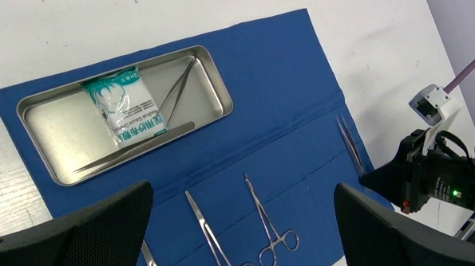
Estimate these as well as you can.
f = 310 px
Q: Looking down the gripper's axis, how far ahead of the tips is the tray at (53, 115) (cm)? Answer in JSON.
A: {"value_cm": 13.7}
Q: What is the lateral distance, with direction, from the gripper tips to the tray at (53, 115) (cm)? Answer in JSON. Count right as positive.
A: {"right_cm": -19.3}
